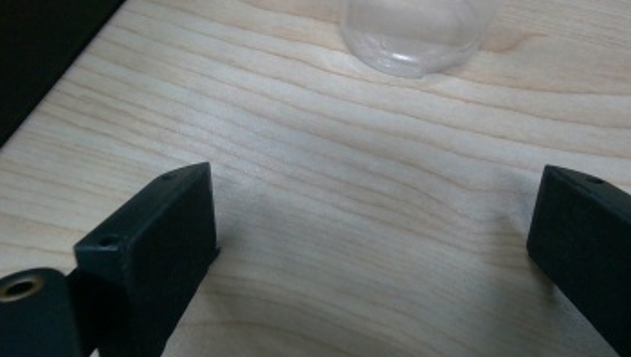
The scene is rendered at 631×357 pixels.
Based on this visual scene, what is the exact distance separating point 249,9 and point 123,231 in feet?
0.347

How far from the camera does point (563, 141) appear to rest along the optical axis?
112mm

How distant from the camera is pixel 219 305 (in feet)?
0.316

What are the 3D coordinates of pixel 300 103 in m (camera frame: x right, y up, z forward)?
(-0.005, 0.023, 0.121)

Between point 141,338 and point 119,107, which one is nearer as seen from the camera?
point 141,338

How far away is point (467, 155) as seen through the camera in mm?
111

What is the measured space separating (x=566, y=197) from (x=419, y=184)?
0.038 metres

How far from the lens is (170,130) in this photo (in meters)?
0.119

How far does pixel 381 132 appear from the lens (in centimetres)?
11.6

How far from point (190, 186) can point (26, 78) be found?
8.0cm

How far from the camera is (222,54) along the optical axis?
0.132 metres

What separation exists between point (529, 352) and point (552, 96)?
0.252 ft

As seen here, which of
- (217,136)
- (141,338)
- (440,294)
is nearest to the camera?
(141,338)

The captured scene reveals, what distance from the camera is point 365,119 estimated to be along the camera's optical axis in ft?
0.386

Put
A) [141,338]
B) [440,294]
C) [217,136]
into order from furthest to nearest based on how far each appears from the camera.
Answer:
1. [217,136]
2. [440,294]
3. [141,338]

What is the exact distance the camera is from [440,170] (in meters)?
0.109

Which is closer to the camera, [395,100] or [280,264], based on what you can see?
[280,264]

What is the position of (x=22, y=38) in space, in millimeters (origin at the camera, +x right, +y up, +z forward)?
(-83, 40, 113)

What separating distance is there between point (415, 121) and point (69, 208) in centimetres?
10.1

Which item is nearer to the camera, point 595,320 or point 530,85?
point 595,320

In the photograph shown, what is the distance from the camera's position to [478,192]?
0.106 metres

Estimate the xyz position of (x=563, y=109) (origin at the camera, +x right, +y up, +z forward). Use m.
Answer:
(0.076, 0.021, 0.116)

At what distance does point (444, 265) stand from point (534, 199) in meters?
0.032
